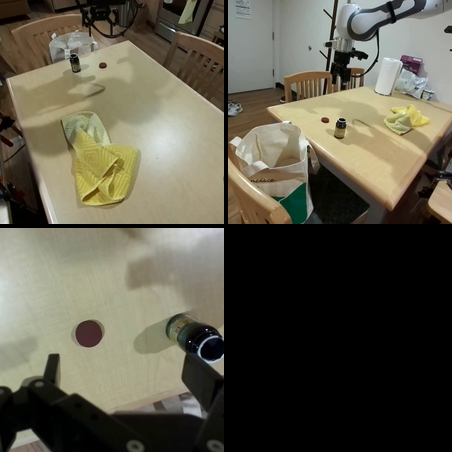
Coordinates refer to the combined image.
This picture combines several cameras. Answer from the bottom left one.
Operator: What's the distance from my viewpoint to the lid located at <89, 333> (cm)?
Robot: About 34.6 centimetres.
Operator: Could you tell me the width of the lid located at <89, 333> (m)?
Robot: About 0.043 metres.
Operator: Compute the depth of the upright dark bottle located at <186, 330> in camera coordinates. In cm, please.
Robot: About 30.1 centimetres.
